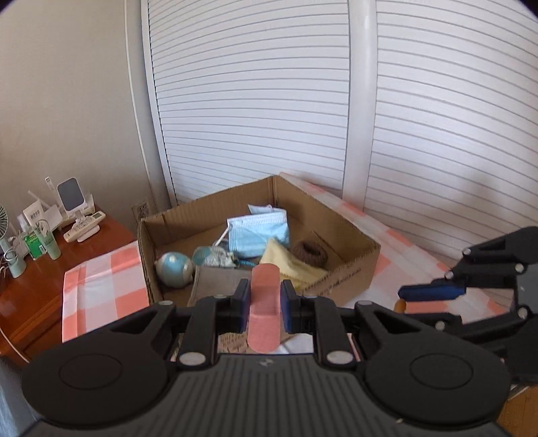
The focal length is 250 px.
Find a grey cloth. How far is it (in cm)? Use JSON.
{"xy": [219, 282], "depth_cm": 29.9}
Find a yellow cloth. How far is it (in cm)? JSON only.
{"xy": [293, 266], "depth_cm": 31.5}
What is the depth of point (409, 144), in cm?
38.4
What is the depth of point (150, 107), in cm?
81.2
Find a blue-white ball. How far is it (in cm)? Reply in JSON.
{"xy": [175, 266], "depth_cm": 29.5}
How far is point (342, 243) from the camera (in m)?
0.335
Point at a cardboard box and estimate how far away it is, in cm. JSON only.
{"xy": [353, 272], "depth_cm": 25.8}
